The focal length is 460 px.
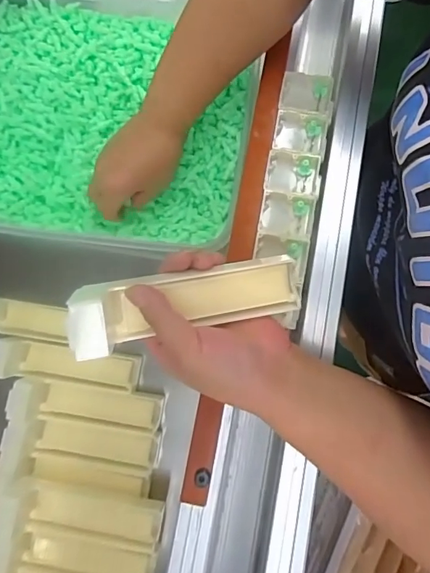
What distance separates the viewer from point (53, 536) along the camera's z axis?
0.488 m

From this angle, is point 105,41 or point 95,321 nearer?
point 95,321

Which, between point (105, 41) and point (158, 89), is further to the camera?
point (105, 41)

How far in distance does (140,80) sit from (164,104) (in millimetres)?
99

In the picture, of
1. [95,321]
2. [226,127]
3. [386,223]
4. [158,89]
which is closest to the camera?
[95,321]

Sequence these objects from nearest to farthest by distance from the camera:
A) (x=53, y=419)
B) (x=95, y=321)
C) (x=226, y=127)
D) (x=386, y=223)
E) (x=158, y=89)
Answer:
(x=95, y=321)
(x=386, y=223)
(x=158, y=89)
(x=226, y=127)
(x=53, y=419)

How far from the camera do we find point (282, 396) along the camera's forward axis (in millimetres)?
290

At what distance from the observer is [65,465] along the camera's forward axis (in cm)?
51.0

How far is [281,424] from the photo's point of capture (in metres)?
0.296

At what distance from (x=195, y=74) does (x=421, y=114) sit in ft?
0.634

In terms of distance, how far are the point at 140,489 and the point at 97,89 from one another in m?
0.399

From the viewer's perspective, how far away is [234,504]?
534 mm

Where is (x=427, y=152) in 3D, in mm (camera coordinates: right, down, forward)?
(124, -79, 243)

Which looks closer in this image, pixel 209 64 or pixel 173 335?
pixel 173 335

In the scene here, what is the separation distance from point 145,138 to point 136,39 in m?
0.130

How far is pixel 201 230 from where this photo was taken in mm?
446

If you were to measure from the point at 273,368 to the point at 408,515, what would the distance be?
12.2cm

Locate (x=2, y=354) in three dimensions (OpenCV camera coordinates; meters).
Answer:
(-0.206, 0.057, 0.498)

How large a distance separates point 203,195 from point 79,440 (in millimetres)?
276

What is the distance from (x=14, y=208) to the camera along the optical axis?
0.465 m

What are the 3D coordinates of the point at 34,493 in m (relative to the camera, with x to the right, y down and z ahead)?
(-0.162, 0.181, 0.489)

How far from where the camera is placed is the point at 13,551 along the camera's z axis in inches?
18.83

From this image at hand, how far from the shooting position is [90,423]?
51.6cm
